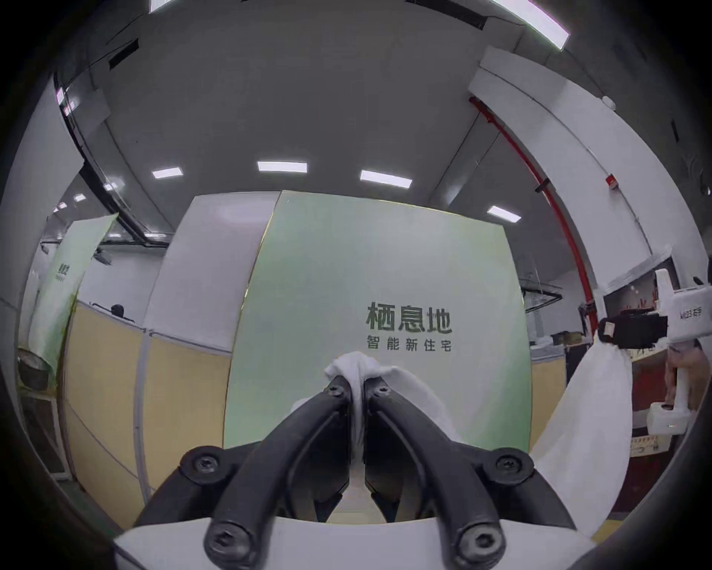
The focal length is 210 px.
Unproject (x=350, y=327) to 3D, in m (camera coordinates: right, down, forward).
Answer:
(-0.016, 0.132, 0.655)

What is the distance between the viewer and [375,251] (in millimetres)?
781

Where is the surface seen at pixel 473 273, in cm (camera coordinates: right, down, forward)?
(47.2, -4.9, 76.3)

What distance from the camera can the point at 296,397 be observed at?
0.550 metres

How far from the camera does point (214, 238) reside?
0.797m

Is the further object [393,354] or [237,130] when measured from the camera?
[237,130]

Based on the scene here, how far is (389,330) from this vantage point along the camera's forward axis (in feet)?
2.159

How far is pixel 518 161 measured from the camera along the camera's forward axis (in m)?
2.536

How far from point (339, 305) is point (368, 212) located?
0.431 metres

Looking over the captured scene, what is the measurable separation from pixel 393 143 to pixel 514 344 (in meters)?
3.949

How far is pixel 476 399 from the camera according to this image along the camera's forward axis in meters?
0.563

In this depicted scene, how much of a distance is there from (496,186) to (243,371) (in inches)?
183.18

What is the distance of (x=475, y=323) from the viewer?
2.224 ft

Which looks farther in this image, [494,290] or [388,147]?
[388,147]

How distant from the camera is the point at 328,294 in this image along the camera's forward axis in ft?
2.294

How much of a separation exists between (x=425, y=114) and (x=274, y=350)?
13.308 feet

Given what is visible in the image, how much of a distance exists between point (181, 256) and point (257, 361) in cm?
66.1

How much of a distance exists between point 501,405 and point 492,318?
1.068ft

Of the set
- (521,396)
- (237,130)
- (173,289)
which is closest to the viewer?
(521,396)

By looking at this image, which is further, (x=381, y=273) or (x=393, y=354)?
(x=381, y=273)

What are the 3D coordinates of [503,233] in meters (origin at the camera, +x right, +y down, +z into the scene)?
(0.728, -0.259, 0.860)

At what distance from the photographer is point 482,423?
52.3 centimetres

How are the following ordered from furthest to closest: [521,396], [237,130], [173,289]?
[237,130] > [173,289] > [521,396]
